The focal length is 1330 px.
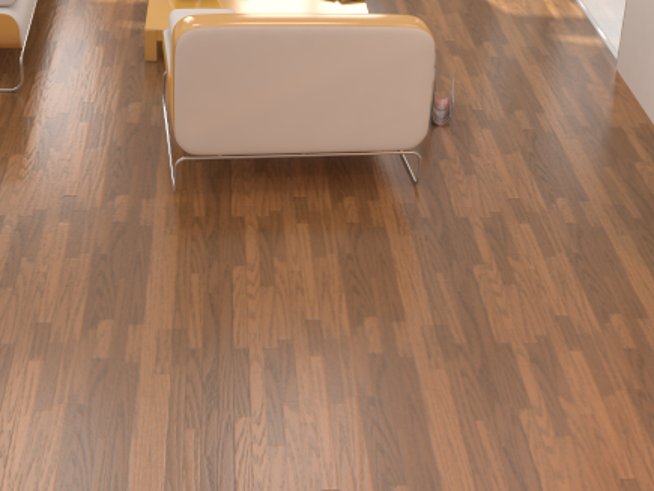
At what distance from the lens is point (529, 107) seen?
5707mm

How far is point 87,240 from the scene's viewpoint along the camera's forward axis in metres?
4.57

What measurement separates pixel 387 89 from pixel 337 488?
67.4 inches

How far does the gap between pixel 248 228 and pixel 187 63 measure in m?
0.60

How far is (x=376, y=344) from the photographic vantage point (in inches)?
161

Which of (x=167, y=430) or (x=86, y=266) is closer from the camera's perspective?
(x=167, y=430)

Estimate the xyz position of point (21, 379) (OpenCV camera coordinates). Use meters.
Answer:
(-0.84, 0.37, 3.89)

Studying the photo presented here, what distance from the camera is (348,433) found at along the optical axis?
3726 mm

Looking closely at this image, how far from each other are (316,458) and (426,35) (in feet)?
5.61

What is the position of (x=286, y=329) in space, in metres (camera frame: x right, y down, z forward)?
(-0.12, 0.26, 4.15)

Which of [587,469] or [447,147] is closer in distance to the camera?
[587,469]

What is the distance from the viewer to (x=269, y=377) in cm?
394

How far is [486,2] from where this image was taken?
22.5 ft

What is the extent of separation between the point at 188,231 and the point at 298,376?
2.97ft

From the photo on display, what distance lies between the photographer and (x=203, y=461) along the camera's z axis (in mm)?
3605

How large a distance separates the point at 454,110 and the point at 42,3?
84.0 inches

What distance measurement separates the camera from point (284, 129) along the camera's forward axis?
4765 mm

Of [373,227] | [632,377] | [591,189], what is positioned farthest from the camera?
[591,189]

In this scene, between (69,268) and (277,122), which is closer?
(69,268)

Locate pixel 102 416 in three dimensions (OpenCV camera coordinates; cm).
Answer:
(-60, 46, 376)

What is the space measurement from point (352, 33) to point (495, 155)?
956 millimetres

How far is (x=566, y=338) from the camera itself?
4.16m

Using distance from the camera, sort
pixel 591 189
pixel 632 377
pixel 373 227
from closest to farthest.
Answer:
pixel 632 377
pixel 373 227
pixel 591 189
